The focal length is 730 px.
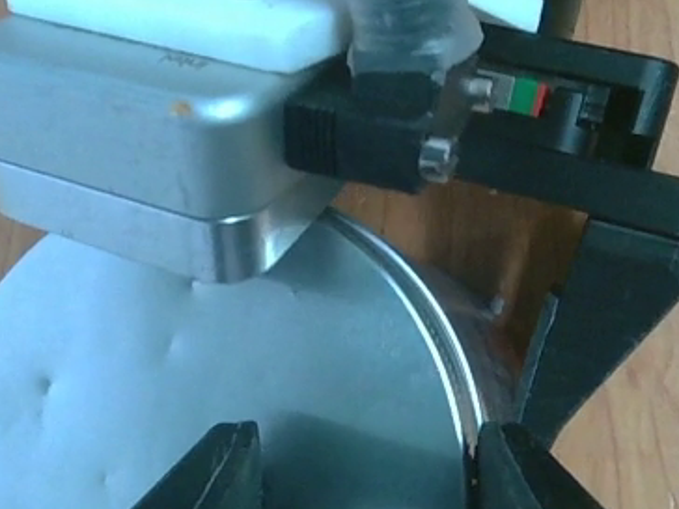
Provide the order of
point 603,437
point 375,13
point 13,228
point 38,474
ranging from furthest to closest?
1. point 13,228
2. point 603,437
3. point 38,474
4. point 375,13

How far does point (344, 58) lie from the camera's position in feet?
0.277

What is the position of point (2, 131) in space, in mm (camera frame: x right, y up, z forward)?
(-40, 15, 88)

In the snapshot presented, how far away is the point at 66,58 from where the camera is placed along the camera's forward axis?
0.268 feet

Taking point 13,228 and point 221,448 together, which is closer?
point 221,448

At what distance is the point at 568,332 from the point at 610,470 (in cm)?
7.1

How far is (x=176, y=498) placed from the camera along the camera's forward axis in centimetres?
7.3

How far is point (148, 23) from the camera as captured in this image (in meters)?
0.082

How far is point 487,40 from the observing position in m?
0.125

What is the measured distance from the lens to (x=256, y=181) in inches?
3.18

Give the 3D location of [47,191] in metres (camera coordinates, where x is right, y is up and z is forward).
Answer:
(-0.035, 0.008, 0.089)

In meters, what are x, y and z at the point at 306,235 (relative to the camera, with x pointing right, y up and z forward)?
(-0.004, 0.003, 0.101)

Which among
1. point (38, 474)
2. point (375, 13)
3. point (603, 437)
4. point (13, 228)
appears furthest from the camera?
point (13, 228)

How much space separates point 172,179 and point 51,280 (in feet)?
0.139

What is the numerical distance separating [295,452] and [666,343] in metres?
0.118

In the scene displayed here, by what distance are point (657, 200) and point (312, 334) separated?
0.059m

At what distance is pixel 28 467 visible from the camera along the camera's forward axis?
110 millimetres

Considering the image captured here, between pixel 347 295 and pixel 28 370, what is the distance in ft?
0.166

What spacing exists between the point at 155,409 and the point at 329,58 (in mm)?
55

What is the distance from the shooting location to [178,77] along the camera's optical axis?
0.078 meters

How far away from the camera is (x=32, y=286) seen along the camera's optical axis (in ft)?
0.370

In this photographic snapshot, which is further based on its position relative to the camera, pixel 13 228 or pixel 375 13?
pixel 13 228

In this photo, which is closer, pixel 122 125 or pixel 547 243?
pixel 122 125
